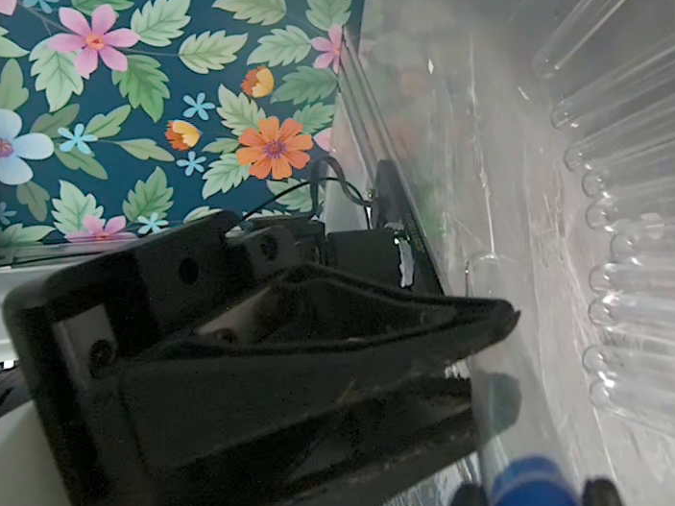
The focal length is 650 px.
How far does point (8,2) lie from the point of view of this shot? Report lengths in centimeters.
70.8 cm.
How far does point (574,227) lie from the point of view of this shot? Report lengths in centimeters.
29.5 cm.
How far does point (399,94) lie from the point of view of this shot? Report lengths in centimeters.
54.9 cm.
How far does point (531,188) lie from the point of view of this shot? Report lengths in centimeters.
33.4 cm.
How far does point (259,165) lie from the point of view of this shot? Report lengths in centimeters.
87.2 cm.
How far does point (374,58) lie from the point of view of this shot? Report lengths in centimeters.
62.0 cm.
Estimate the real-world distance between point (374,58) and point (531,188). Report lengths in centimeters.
32.7 cm.
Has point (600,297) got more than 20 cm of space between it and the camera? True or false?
True.
